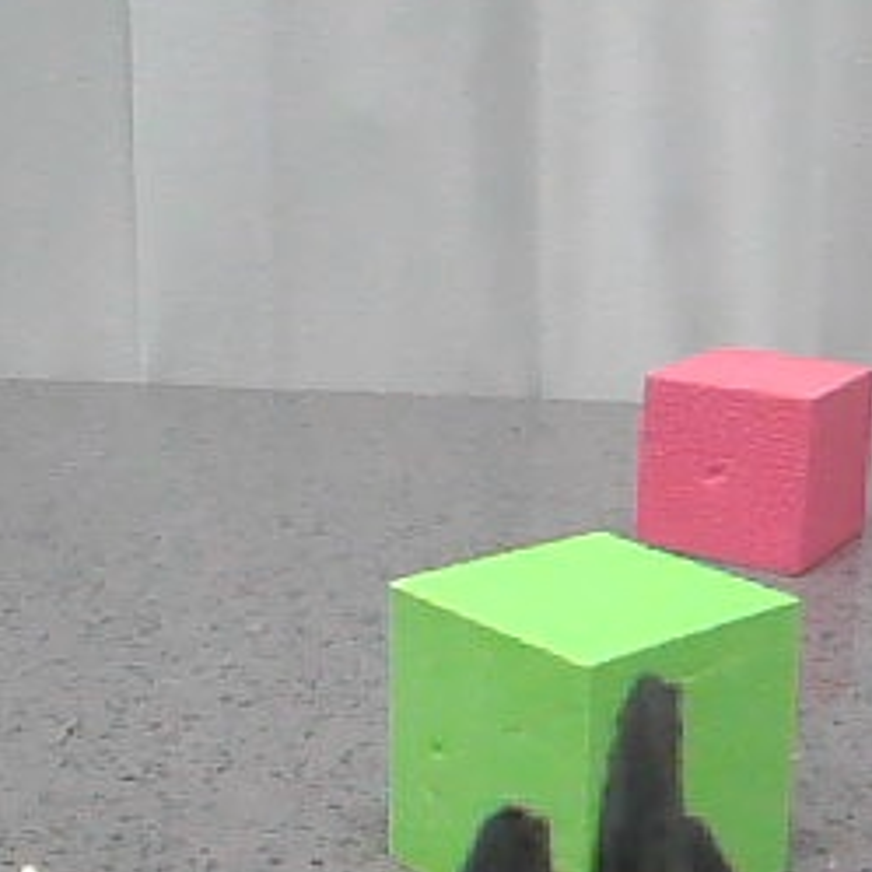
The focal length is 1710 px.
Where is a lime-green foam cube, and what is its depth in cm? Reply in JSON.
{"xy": [520, 649], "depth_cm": 31.8}
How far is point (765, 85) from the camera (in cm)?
75.7
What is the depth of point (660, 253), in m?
0.781
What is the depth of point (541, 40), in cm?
75.5
